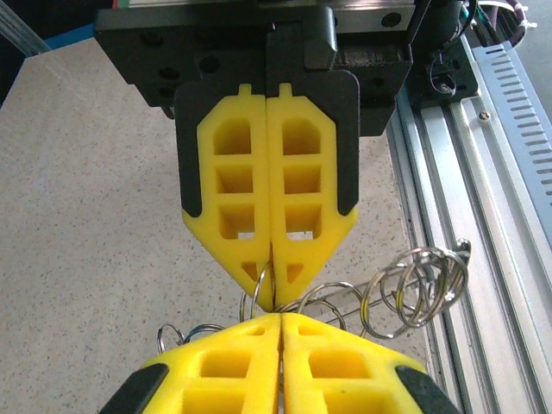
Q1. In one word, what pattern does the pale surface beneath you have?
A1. Speckled

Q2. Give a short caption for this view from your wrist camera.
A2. Yellow gripper fingers and coiled wire

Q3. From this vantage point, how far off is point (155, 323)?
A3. 355 mm

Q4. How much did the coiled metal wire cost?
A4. I can't tell what the wire cost from this photo.

